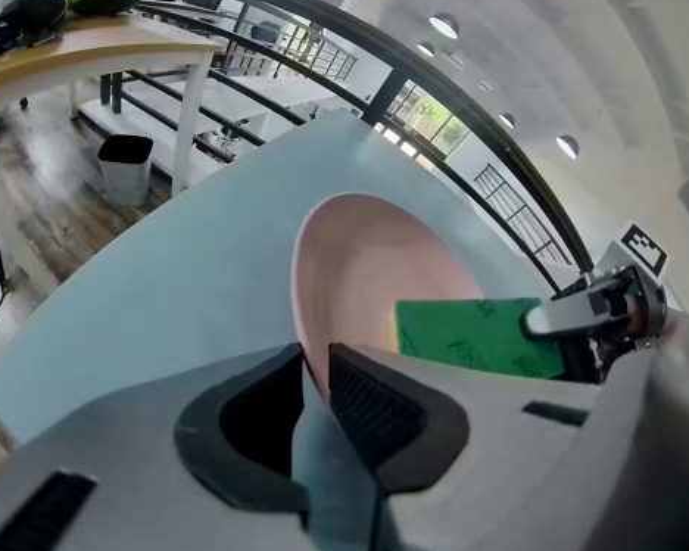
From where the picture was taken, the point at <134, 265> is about 9.8 cm away.
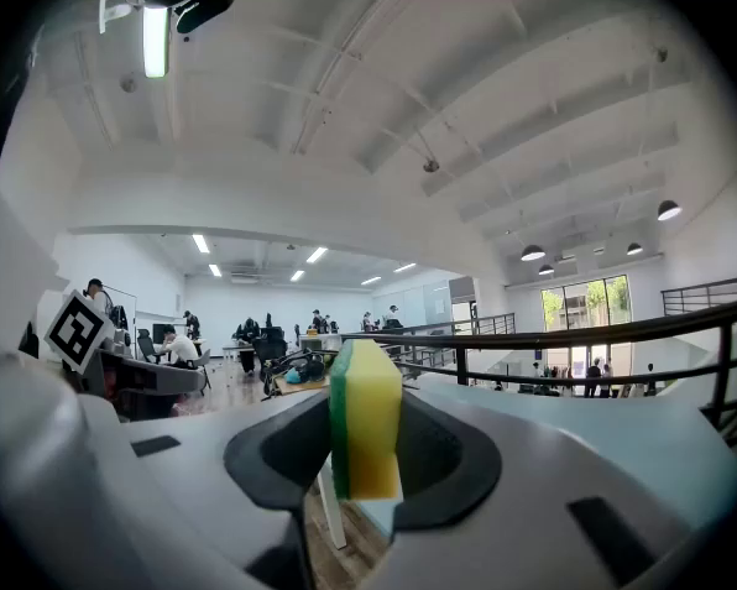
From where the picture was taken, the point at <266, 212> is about 195.9 cm away.
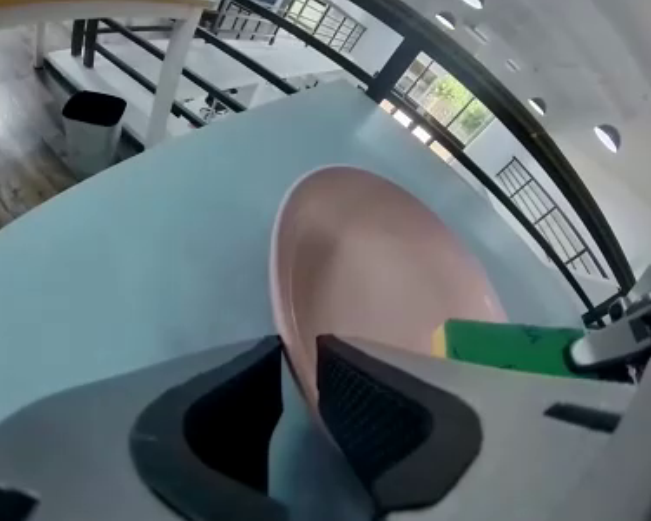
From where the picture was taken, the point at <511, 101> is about 58.2 cm away.
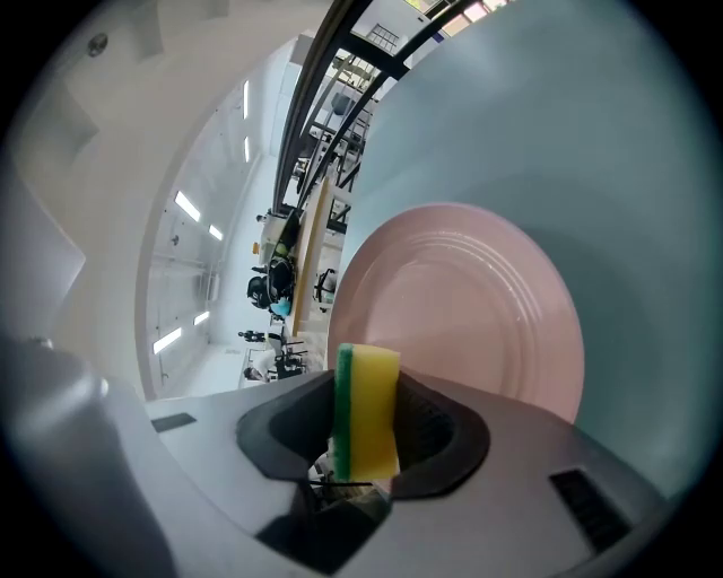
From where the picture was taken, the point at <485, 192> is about 11.1 cm away.
